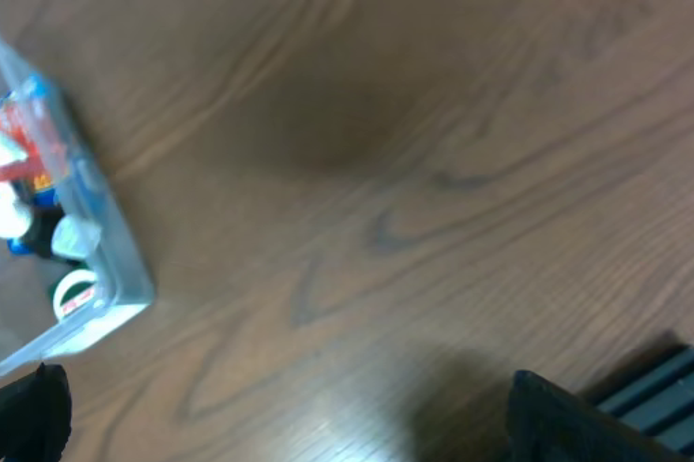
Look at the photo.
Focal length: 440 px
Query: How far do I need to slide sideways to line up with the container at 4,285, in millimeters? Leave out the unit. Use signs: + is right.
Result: -283
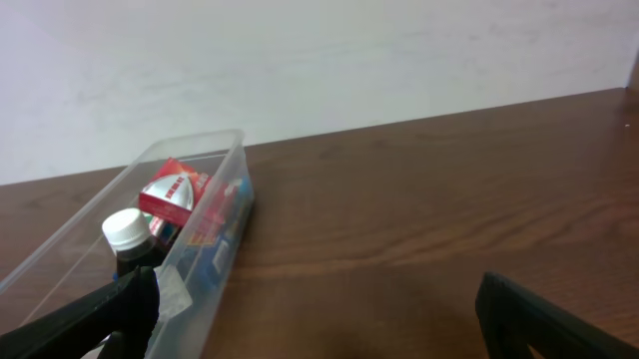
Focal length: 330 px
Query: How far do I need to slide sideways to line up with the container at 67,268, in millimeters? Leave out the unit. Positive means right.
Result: -222
